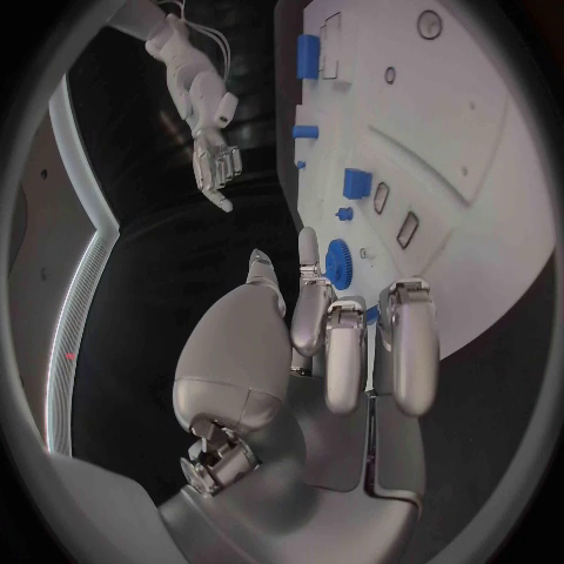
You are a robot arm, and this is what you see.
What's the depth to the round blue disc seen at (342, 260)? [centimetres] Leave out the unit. 18.4
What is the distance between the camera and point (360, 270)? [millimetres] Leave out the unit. 164
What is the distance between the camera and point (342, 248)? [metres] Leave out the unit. 0.182
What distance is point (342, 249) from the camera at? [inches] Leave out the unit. 7.1
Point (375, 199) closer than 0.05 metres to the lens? no
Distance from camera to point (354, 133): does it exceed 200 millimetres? no
